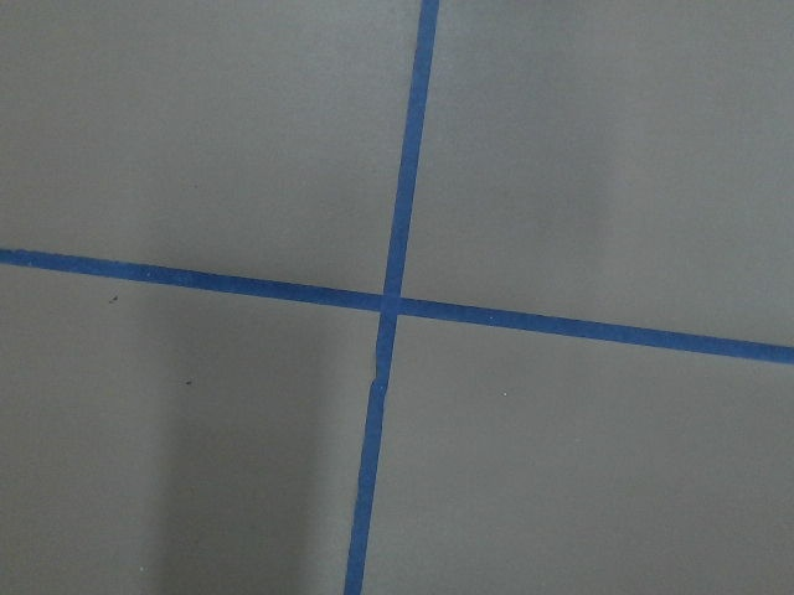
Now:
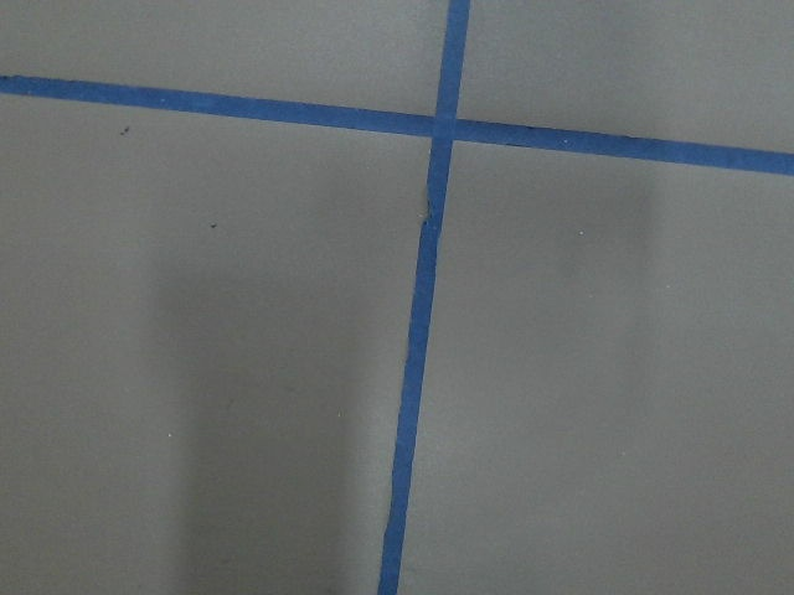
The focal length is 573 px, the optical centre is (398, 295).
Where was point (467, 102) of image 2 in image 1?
[409, 284]
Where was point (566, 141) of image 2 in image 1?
[491, 318]
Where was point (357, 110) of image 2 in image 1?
[317, 288]
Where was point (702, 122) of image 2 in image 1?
[602, 304]
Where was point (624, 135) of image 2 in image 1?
[539, 314]
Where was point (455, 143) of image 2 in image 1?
[400, 317]
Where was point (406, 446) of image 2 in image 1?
[355, 578]
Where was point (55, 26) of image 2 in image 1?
[55, 209]
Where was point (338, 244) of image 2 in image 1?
[298, 400]
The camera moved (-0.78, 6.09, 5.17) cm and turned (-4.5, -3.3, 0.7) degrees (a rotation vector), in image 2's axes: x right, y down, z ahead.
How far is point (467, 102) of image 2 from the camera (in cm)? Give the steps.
Match in image 1: (409, 284)
Lens distortion: small
Without the rotation = (409, 284) rotated by (4.5, 3.3, -0.7) degrees = (442, 238)
Shift in y = 238 − 102 = 136 px
Pixels from centre = 238 − 295 = -57 px
Depth = (focal length × move down − pixels from centre × move ahead) ÷ shift = (573 × 6.09 − (-57) × 5.17) ÷ 136 = (3489.57 − (-294.69)) ÷ 136 = 3784.26 ÷ 136 = 27.8 cm
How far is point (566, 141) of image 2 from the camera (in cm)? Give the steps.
Match in image 1: (491, 318)
Lens distortion: small
Without the rotation = (491, 318) rotated by (4.5, 3.3, -0.7) degrees = (525, 272)
Shift in y = 272 − 141 = 131 px
Pixels from centre = 272 − 295 = -23 px
Depth = (focal length × move down − pixels from centre × move ahead) ÷ shift = (573 × 6.09 − (-23) × 5.17) ÷ 131 = (3489.57 − (-118.91)) ÷ 131 = 3608.48 ÷ 131 = 27.5 cm
